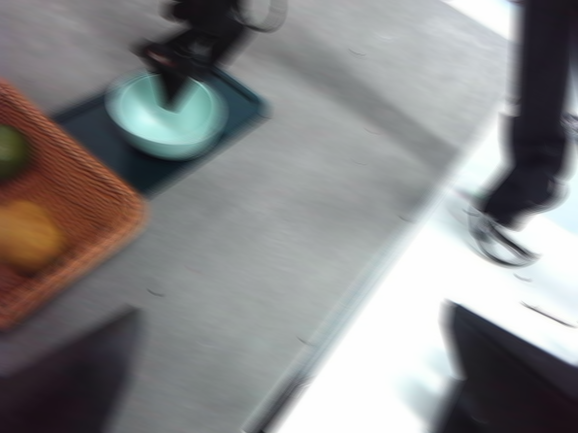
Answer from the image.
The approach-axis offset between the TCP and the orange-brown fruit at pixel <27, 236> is 22.2 centimetres.
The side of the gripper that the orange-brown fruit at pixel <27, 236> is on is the left.
